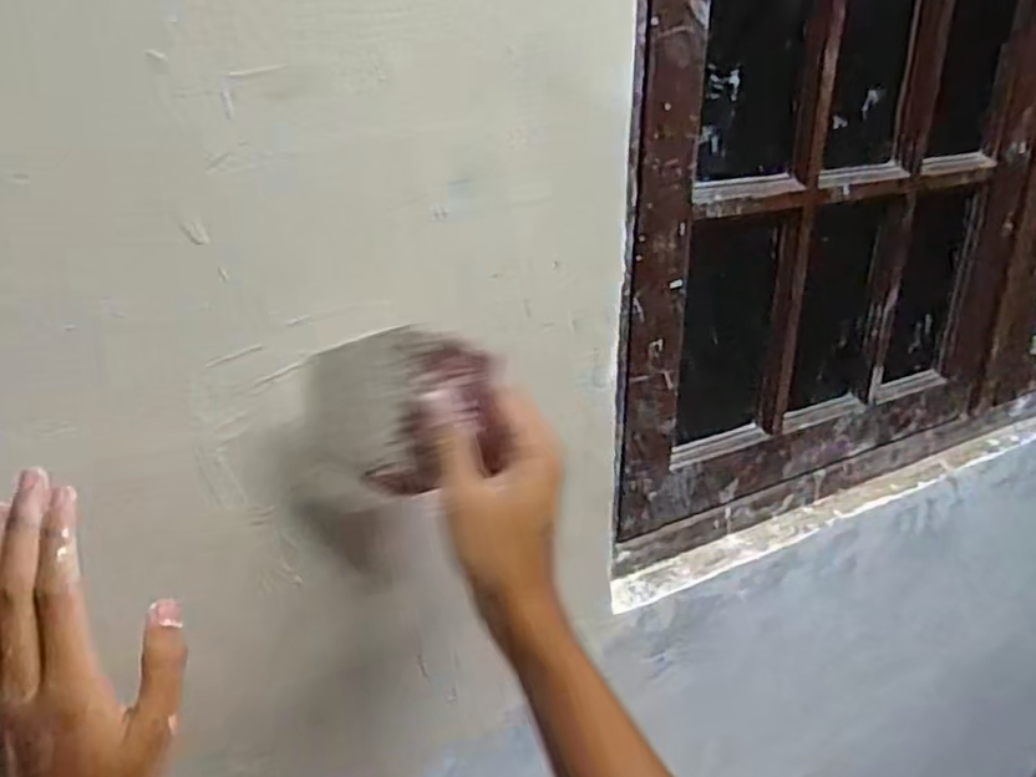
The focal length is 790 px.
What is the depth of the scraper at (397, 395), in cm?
42.2
